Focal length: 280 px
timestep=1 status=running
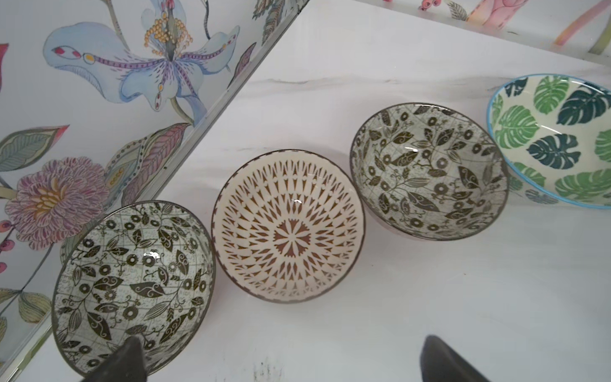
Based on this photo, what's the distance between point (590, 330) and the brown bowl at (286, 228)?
Roughly 24.1 cm in a straight line.
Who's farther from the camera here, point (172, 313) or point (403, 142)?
Farther: point (403, 142)
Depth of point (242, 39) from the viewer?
That's 41.0 cm.
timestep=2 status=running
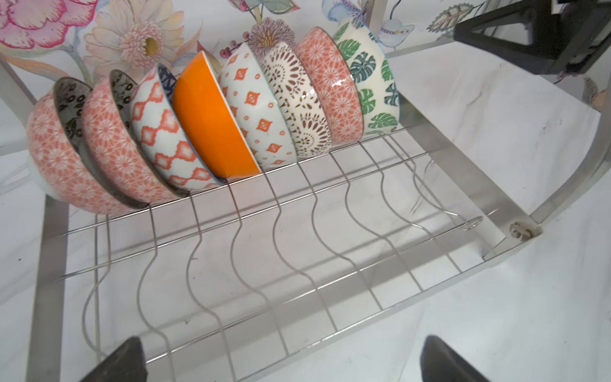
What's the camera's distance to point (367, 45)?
Close to 25.6 cm.
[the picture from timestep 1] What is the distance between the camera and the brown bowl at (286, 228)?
Roughly 25.3 cm.
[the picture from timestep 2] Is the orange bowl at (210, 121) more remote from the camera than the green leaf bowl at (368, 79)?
No
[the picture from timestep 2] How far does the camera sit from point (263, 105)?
Point (263, 105) sits about 22.6 cm away.
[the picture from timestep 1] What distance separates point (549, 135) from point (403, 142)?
I get 14.1 cm.
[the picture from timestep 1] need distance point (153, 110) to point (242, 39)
It's about 17.2 cm.
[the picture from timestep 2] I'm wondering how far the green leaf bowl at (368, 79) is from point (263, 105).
That's roughly 9.9 cm.
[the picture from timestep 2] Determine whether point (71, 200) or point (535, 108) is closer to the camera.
The nearer one is point (71, 200).
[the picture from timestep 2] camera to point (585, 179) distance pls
It's 20.2 cm away.
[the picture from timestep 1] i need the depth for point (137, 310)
22.6 cm from the camera.
